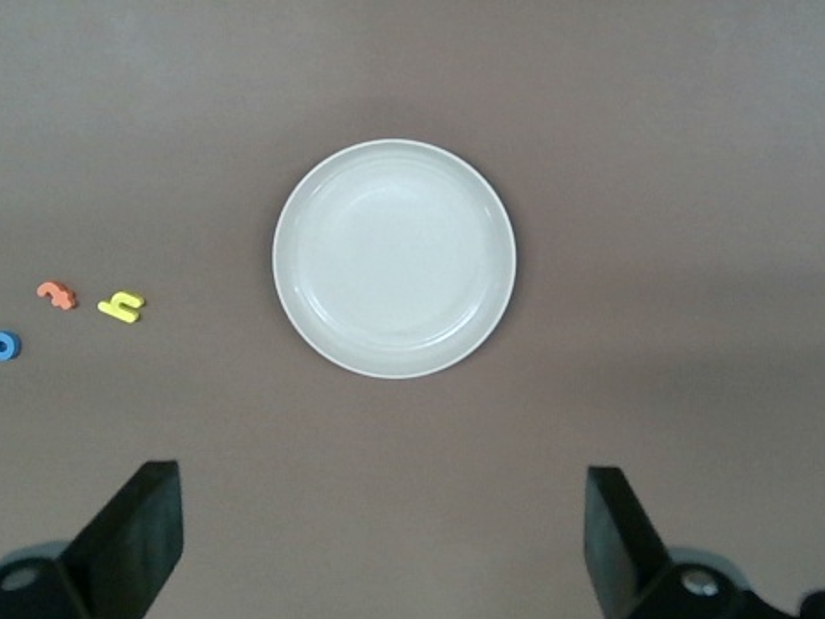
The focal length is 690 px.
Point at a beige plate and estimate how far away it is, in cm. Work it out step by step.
Location: (393, 260)
Edge pixels: (272, 259), (516, 259)
Apparent span = 516 - 272 = 244 px
True span ≈ 20.0 cm
Depth = focal length * true span / apparent span = 690 * 20.0 / 244 = 56.6 cm
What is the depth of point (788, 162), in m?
0.568
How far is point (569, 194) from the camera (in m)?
0.576
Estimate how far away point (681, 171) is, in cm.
57.2
